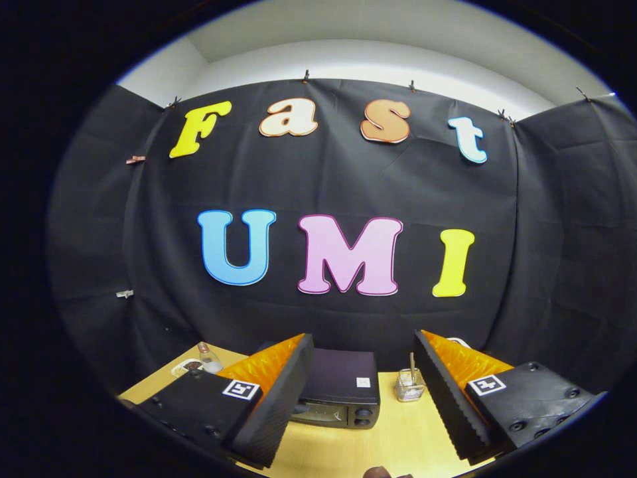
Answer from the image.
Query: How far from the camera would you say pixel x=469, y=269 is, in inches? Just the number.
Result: 27.2
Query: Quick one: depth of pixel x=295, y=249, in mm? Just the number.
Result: 769
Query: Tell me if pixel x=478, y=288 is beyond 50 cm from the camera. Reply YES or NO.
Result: YES
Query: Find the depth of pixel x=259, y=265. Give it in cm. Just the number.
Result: 77.9
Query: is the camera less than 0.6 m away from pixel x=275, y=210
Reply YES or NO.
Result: NO
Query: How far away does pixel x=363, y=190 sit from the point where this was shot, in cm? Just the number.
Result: 75.7
